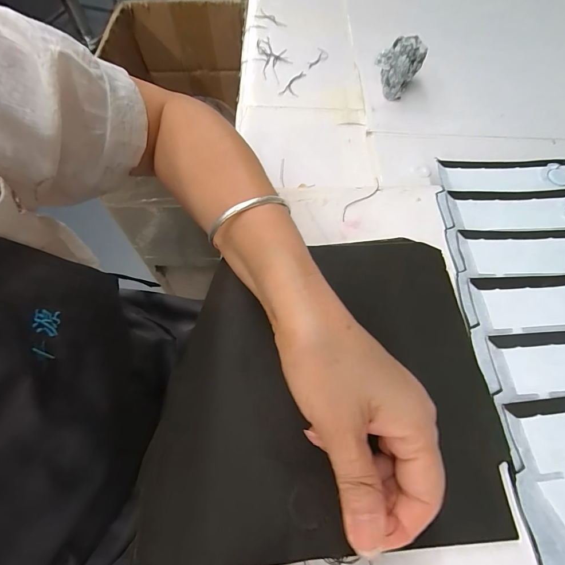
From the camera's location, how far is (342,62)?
437 mm

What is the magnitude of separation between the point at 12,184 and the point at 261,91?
0.978 feet

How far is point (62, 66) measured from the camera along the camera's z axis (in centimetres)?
21.3

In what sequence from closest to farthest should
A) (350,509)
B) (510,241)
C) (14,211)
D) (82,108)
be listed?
(350,509) → (14,211) → (82,108) → (510,241)

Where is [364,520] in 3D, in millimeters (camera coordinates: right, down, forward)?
(38, 110, 151)

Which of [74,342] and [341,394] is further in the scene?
[74,342]

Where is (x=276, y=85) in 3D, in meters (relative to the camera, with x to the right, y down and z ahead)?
(-0.006, -0.242, 0.410)

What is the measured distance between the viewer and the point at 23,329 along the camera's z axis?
0.674ft

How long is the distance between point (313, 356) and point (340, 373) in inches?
0.59

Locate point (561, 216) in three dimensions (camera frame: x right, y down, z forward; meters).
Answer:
(0.248, -0.058, 0.287)

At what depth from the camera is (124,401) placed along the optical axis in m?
0.29

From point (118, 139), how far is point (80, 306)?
5.14 inches

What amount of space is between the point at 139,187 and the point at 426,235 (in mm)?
422

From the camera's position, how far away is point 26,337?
20.6cm

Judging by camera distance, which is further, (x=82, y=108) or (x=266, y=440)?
(x=82, y=108)

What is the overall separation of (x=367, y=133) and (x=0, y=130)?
0.33 metres

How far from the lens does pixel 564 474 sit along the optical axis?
196 mm

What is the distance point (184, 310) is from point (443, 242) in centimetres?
34.0

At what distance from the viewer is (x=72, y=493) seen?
0.725 feet

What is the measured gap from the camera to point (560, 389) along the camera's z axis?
0.22 m

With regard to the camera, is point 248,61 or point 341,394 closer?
point 341,394

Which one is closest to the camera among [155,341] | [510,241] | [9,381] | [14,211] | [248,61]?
[9,381]

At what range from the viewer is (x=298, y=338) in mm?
165
